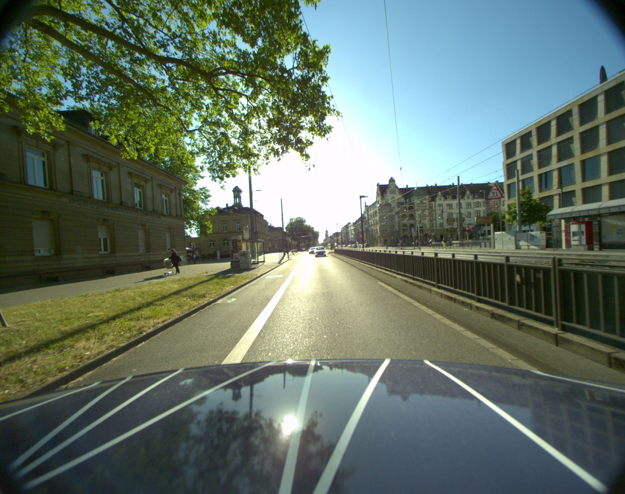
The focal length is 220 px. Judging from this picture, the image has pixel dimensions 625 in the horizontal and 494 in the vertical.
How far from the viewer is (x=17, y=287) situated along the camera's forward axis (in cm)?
1095

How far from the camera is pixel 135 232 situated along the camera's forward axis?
18.4 m

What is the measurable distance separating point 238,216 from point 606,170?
59.8 metres

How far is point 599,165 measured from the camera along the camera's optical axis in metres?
27.5

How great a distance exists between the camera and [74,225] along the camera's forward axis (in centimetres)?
1371

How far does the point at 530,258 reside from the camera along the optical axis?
14132mm

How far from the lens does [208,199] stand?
36240 millimetres

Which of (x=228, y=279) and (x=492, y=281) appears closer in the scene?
(x=492, y=281)

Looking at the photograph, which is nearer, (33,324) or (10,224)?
(33,324)

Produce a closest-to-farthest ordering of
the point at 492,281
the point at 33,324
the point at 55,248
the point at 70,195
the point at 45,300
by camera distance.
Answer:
the point at 492,281 < the point at 33,324 < the point at 45,300 < the point at 55,248 < the point at 70,195

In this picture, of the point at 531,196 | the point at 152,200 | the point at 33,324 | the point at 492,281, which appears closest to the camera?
the point at 492,281

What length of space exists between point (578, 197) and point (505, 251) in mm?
24224

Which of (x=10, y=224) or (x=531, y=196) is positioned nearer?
(x=10, y=224)

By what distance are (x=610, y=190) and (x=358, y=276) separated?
3848 cm

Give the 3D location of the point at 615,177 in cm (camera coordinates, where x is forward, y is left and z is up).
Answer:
(2613, -3589, 860)

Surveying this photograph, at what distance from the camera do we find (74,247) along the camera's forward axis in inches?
540

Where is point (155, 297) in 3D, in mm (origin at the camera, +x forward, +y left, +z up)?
(7862, 5660, -1718)

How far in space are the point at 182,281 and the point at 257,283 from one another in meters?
4.18

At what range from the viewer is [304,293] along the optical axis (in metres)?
7.84

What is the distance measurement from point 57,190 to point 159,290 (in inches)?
429

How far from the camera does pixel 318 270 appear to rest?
14935 millimetres

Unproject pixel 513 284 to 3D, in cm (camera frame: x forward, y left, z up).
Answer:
(345, -313, -55)

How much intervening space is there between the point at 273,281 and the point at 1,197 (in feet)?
44.9
